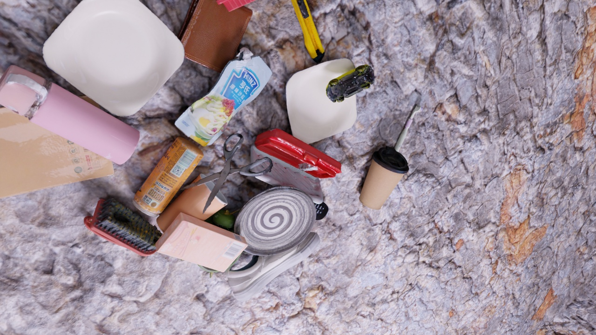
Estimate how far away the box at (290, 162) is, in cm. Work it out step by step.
Opposite edges: (257, 135), (334, 176)
True size ≈ 18.1 cm
Size in pixels = √((334 − 257)² + (176 − 135)²) = 87 px
Focal length ≈ 430 px
Depth = focal length × true size ÷ size in pixels = 430 × 18.1 ÷ 87 = 89.5 cm
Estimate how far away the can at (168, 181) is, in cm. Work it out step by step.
Opposite edges: (192, 142), (141, 212)
True size ≈ 15.6 cm
Size in pixels = √((192 − 141)² + (212 − 142)²) = 87 px
Depth = focal length × true size ÷ size in pixels = 430 × 15.6 ÷ 87 = 77.1 cm
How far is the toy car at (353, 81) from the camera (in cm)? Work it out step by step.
Opposite edges: (326, 95), (373, 72)
True size ≈ 10.5 cm
Size in pixels = √((373 − 326)² + (95 − 72)²) = 52 px
Depth = focal length × true size ÷ size in pixels = 430 × 10.5 ÷ 52 = 86.8 cm
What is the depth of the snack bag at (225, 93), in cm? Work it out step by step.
Opposite edges: (260, 58), (189, 137)
True size ≈ 19.2 cm
Size in pixels = √((260 − 189)² + (137 − 58)²) = 106 px
Depth = focal length × true size ÷ size in pixels = 430 × 19.2 ÷ 106 = 77.9 cm
